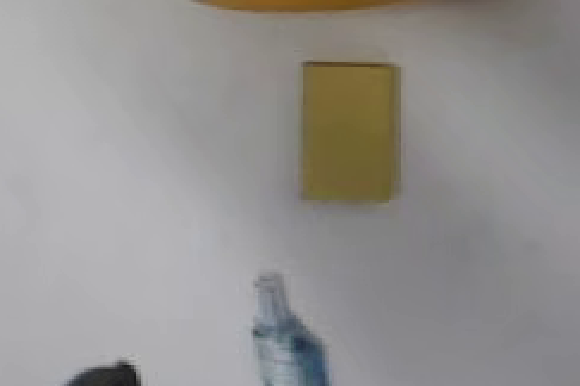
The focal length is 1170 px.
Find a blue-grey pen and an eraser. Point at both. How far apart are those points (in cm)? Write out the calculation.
Blue-grey pen: at (294, 365), depth: about 28.1 cm
Eraser: at (347, 96), depth: about 26.9 cm
Offset in the image plane: about 6.5 cm
Depth offset = 28.1 - 26.9 = 1.2 cm
Total distance = sqrt(offset in the image plane^2 + depth offset^2) = sqrt(6.5^2 + 1.2^2) = 6.6 cm
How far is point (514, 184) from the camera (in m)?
0.287
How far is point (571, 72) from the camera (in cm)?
28.4
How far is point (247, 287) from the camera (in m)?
0.285
